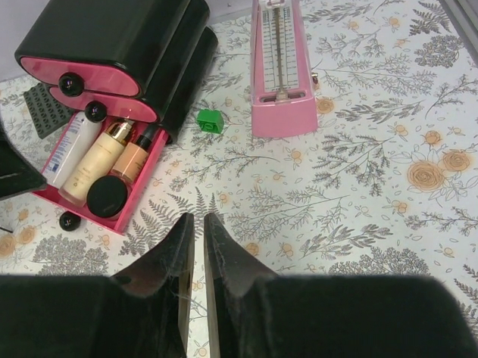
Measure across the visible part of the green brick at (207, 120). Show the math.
Real span ≈ 4.1 cm
Endpoints: (197, 119), (224, 122)
Span in the image = √((224 - 197)² + (122 - 119)²) = 27 px
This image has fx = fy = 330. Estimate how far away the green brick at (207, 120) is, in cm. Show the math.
Distance from the camera = focal length × real span / span in the image = 330 × 4.1 / 27 = 50.1 cm
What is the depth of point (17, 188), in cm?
35.6
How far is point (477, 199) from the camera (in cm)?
37.5
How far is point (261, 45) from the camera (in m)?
0.36
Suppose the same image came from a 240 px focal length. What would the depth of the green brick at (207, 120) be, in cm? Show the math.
Distance from the camera = focal length × real span / span in the image = 240 × 4.1 / 27 = 36.4 cm
